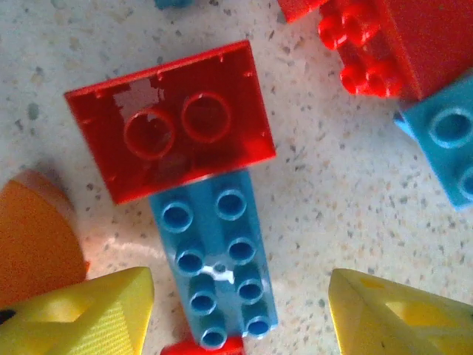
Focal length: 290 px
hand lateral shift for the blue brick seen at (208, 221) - 1.0 cm to the left.
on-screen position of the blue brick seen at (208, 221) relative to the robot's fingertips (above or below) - Above.
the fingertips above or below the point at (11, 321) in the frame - Above.
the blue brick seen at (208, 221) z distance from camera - 8.8 cm.
